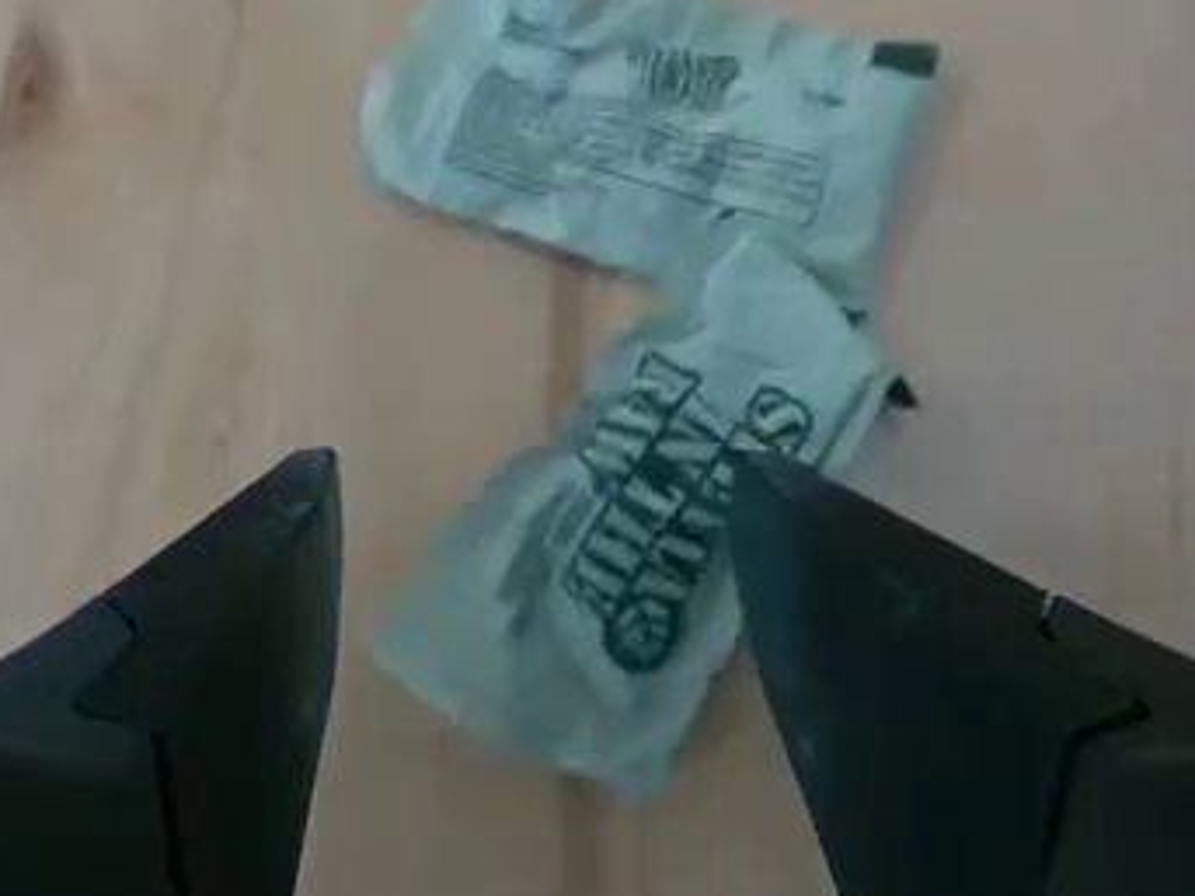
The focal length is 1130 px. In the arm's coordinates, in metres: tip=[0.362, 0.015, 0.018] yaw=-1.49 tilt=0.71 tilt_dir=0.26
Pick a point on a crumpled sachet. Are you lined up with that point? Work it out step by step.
Crumpled sachet: at (621, 552)
Where the gripper would land if lowered vertically: (547, 512)
Gap right in the image ≈ 0.007 m
Gap up in the image ≈ -0.004 m
Image right, in the arm's axes = (cos(yaw), sin(yaw)) = (cos(-1.49), sin(-1.49)) = (0.081, -0.997)
Image up, in the arm's axes = (-sin(yaw), cos(yaw)) = (0.997, 0.081)
Move = gap right × image right + gap up × image up = 0.007 × (0.081, -0.997) + (-0.004) × (0.997, 0.081) = (-0.003, -0.007) m
New position = tip + move = (0.362, 0.015) + (-0.003, -0.007) = (0.359, 0.008) m
Distance to move = √((-0.003)² + (-0.007)²) = 0.008 m
Lined up (within 0.02 m)? 0.008 < 0.02, so yes
